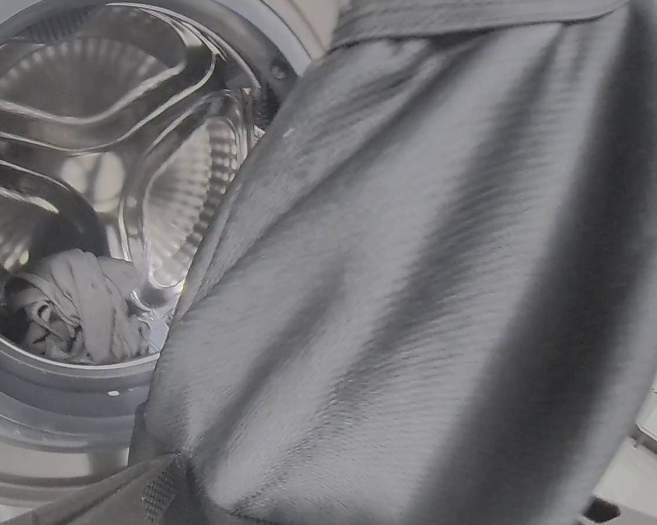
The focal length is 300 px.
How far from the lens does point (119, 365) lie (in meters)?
0.243

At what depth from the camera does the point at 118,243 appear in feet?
1.263

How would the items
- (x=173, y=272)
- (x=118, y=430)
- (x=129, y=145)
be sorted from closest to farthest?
(x=118, y=430)
(x=129, y=145)
(x=173, y=272)

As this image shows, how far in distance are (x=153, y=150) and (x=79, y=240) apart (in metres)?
0.164

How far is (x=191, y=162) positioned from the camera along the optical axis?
45.4 centimetres

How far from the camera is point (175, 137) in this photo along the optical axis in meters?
0.414

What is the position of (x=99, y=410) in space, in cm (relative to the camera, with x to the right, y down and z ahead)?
(-18.1, 11.1, 18.2)

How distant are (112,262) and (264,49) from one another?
11.37 inches

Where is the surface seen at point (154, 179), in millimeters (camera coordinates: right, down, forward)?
(-254, -128, 406)

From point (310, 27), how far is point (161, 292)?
1.447 feet

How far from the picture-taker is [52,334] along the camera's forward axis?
0.210m

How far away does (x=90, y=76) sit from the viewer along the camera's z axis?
289 millimetres

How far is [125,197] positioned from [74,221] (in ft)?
0.251

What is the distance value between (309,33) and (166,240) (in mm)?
383

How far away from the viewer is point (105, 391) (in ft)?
0.679

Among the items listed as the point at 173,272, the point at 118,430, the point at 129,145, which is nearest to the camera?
the point at 118,430

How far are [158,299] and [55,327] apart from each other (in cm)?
25.1

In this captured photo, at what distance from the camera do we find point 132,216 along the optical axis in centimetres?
39.2

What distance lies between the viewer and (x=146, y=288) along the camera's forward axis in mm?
443

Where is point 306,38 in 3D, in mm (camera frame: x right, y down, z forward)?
(-15, -163, 194)

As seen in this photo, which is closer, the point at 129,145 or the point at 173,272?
the point at 129,145

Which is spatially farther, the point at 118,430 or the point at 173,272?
the point at 173,272
